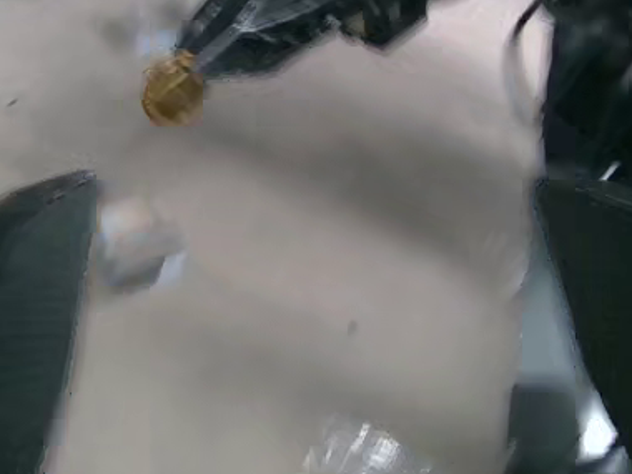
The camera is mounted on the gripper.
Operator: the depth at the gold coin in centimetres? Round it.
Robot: approx. 19 centimeters
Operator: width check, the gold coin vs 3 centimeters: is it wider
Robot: no
